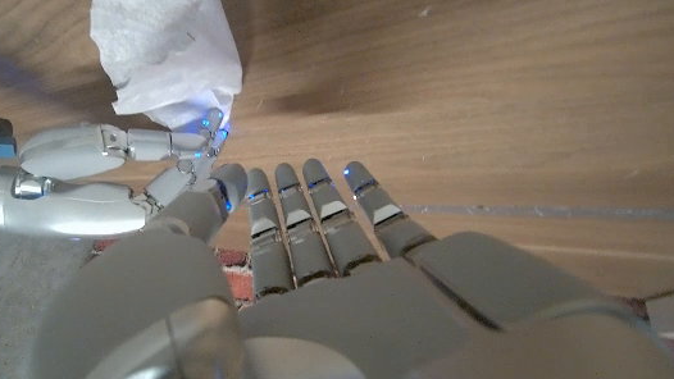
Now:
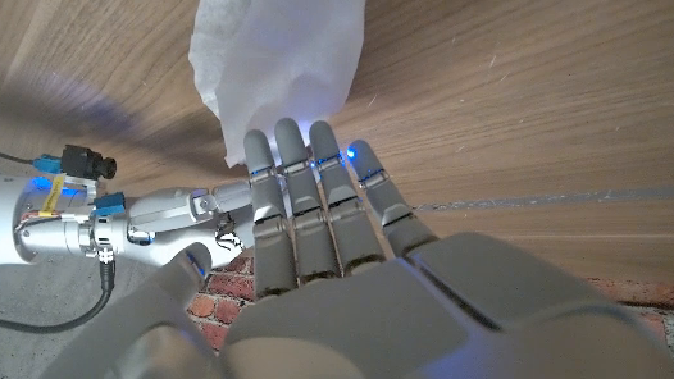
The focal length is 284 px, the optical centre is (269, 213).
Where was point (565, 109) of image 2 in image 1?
[392, 138]
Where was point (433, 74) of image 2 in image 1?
[303, 92]
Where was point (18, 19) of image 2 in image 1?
out of view
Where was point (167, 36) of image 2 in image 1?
out of view
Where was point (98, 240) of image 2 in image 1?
out of view
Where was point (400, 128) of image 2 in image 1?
[285, 132]
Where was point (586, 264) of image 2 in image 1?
hidden
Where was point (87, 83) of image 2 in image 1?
out of view
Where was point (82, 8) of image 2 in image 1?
out of view
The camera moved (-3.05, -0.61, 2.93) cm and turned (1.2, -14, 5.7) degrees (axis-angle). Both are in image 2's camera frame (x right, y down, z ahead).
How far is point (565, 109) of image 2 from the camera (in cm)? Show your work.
Same point in image 1: (392, 138)
Lens distortion: small, but non-square pixels can throw off triangulation
Estimated depth ≈ 16.6 cm
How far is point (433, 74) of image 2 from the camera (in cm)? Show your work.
Same point in image 1: (303, 92)
Lens distortion: small, but non-square pixels can throw off triangulation
Estimated depth ≈ 16.7 cm
